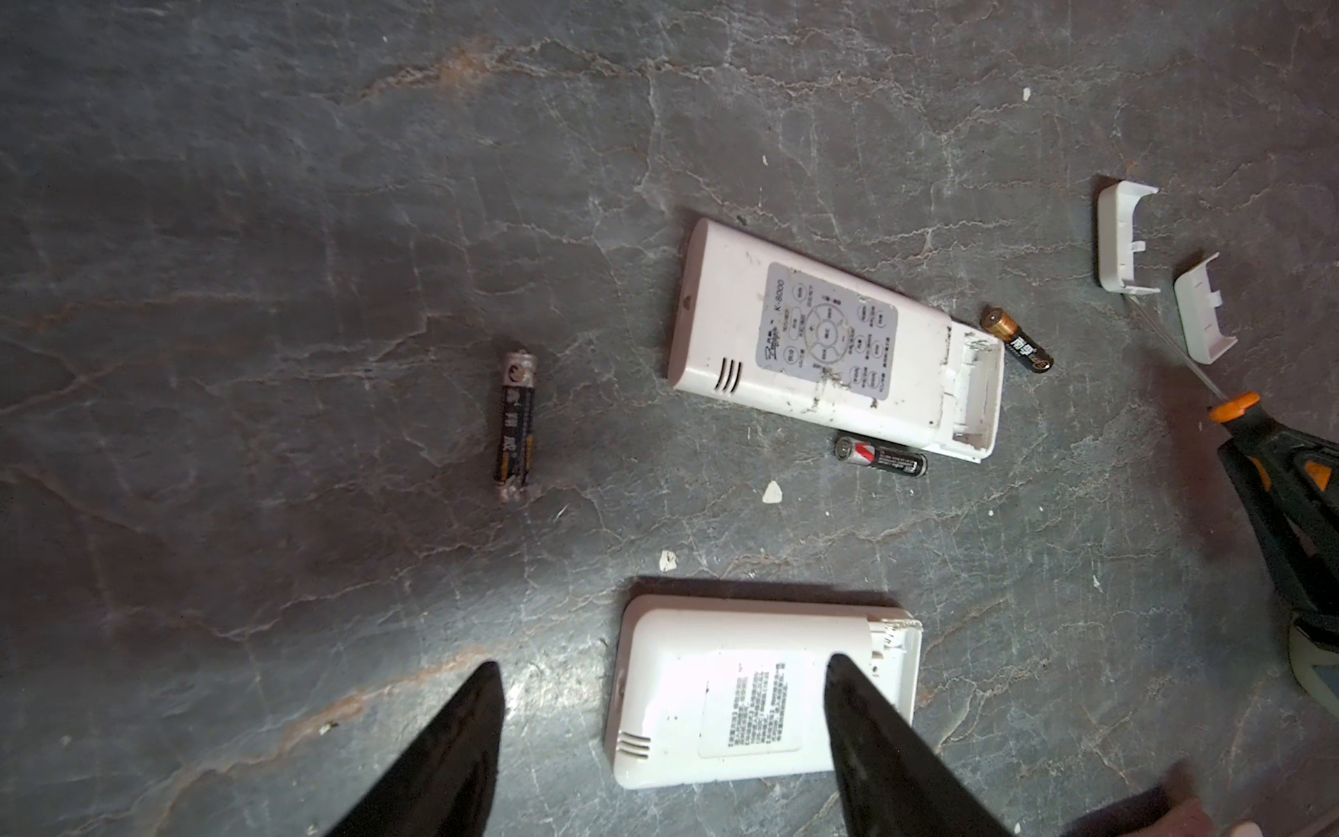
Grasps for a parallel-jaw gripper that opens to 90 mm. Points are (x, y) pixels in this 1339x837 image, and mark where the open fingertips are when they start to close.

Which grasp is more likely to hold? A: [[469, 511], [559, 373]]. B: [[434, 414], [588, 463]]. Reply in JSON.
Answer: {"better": "B", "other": "slips"}

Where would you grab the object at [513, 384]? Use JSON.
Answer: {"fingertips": [[460, 421], [566, 432]]}

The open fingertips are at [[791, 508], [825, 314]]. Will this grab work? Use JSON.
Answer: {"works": false, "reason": "finger_hits_object"}

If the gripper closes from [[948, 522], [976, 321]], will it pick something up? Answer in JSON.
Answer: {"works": false, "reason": "off_balance"}

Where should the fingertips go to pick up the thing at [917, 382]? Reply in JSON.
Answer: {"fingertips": [[829, 485], [861, 266]]}

